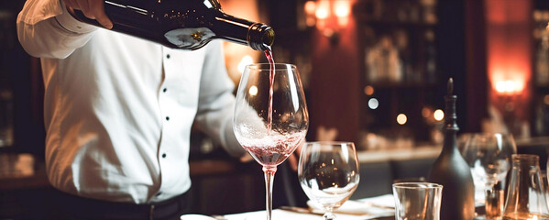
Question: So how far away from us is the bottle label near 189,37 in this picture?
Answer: 45.8 inches

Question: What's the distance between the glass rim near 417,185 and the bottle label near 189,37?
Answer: 14.9 inches

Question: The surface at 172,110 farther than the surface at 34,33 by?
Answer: 11.1 inches

